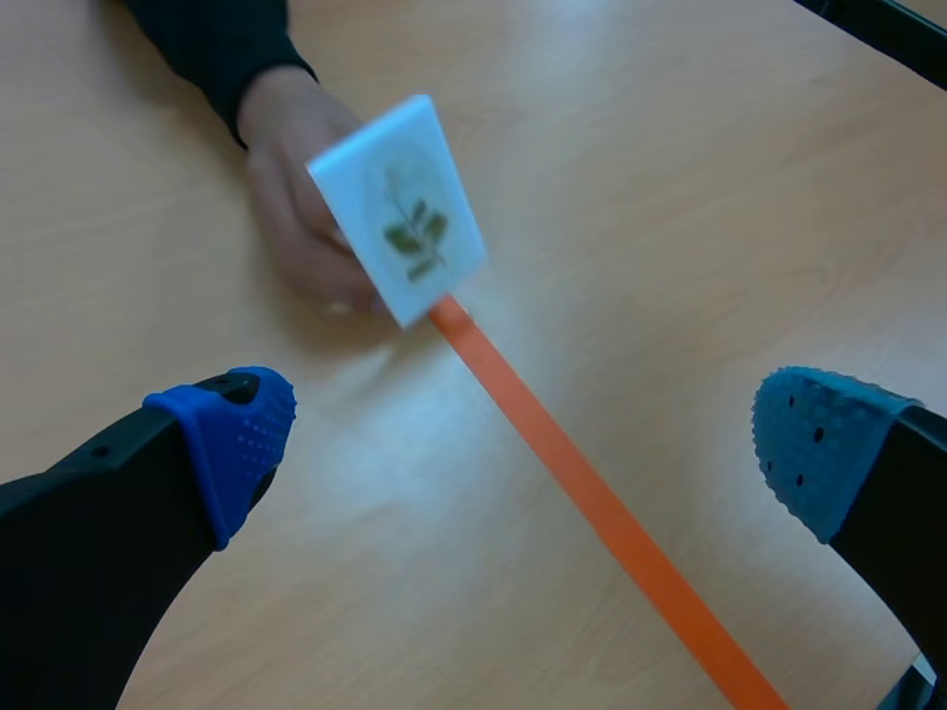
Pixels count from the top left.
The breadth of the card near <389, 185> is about 0.058 m.
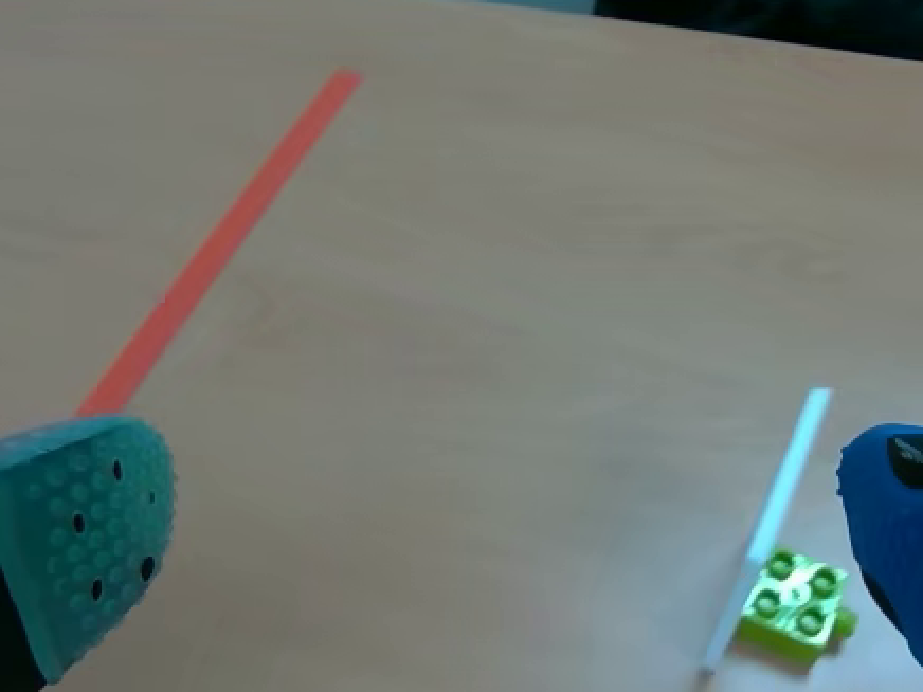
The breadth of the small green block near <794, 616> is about 0.041 m.
